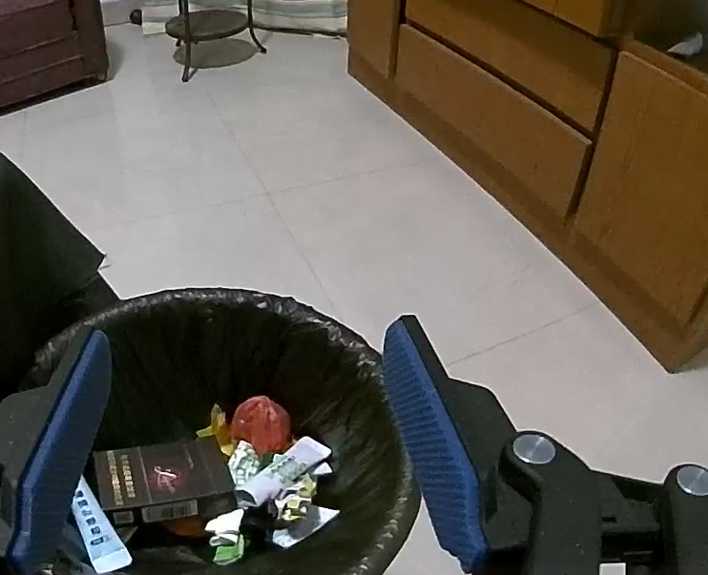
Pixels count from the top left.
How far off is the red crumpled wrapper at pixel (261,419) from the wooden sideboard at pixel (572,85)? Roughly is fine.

Roughly 845 millimetres in a straight line.

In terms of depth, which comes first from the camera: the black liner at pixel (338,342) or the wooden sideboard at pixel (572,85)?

Closer: the black liner

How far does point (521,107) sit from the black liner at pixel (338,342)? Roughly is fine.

approx 891 millimetres

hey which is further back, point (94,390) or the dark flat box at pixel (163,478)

The farther one is the dark flat box at pixel (163,478).

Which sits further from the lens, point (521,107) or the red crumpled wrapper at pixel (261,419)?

Point (521,107) lies farther out.

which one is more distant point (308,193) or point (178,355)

Farther: point (308,193)

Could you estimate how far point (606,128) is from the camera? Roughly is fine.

Somewhere near 910 millimetres.

